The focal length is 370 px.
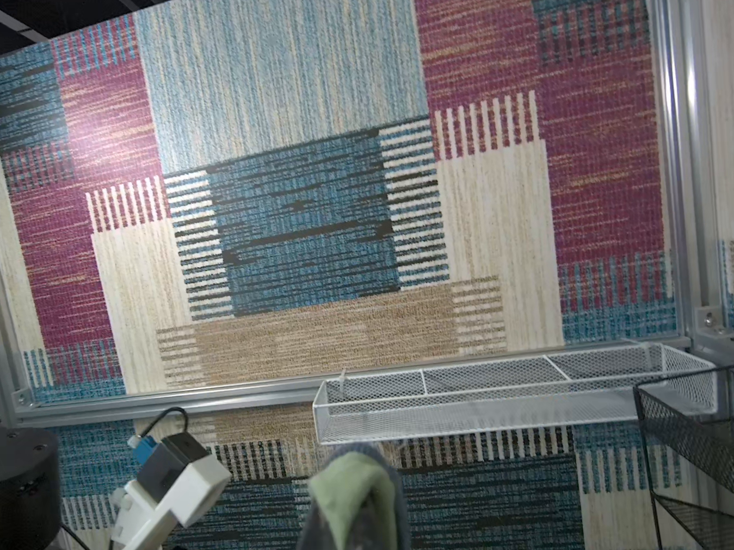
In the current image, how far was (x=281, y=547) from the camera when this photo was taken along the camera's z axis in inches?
22.93

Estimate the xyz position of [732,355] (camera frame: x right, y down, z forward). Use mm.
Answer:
(395, 83, 429)

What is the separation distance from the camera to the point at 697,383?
1.354 ft

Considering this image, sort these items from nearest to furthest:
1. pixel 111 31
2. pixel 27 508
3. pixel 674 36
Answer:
pixel 27 508
pixel 674 36
pixel 111 31

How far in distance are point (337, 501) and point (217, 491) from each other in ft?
0.65

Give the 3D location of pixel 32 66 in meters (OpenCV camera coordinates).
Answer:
(-0.510, -0.297, 0.533)

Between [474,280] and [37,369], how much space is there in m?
0.73

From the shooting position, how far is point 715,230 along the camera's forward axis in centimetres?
47.2

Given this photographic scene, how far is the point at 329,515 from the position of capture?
0.243ft

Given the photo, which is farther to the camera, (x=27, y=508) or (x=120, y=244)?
(x=120, y=244)

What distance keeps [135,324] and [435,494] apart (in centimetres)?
53.0

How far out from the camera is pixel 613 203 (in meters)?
0.51

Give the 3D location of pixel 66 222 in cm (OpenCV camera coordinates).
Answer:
(-47.9, -7.8, 55.1)

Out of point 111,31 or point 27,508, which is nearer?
point 27,508

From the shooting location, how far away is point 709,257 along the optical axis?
0.48 metres

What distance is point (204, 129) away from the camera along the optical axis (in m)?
0.52

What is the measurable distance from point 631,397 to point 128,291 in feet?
2.28

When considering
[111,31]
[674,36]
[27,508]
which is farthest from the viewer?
[111,31]

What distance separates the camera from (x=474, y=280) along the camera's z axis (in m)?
0.53

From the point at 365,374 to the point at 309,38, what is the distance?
1.438 feet

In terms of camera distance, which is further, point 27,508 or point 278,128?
point 278,128

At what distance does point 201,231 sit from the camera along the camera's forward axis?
53.9cm

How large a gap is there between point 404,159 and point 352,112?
0.09 meters
